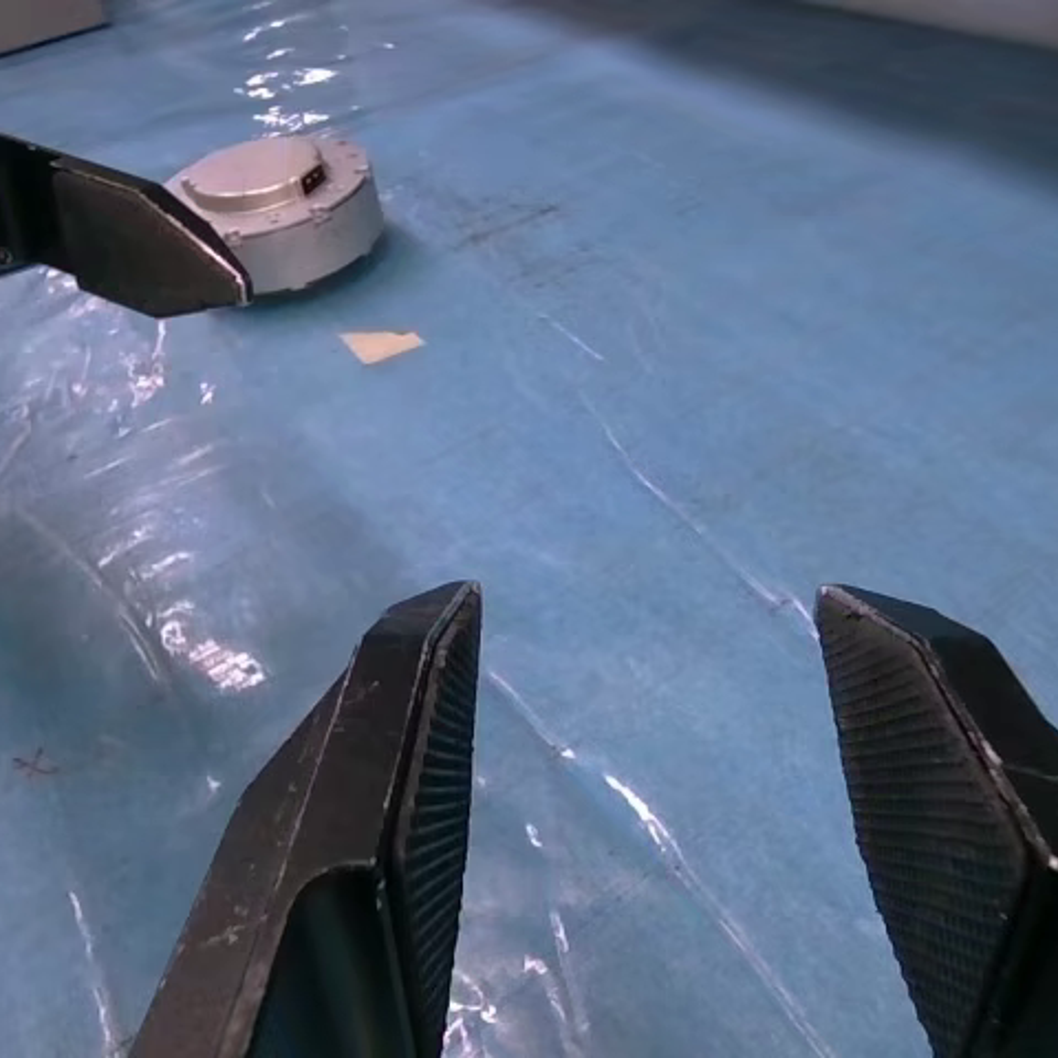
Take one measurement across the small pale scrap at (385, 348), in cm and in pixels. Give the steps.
Physical size ≈ 2.6 cm
Endpoints: (349, 348), (415, 348)
Size in pixels = 415 - 349 = 66 px
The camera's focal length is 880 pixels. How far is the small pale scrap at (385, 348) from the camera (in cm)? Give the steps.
Distance = focal length * physical size / size in pixels = 880 * 2.6 / 66 = 34.7 cm
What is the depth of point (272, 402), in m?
0.310
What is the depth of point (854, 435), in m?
0.263
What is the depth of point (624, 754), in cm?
19.8
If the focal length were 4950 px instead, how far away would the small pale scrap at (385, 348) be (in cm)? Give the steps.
Distance = focal length * physical size / size in pixels = 4950 * 2.6 / 66 = 195.0 cm
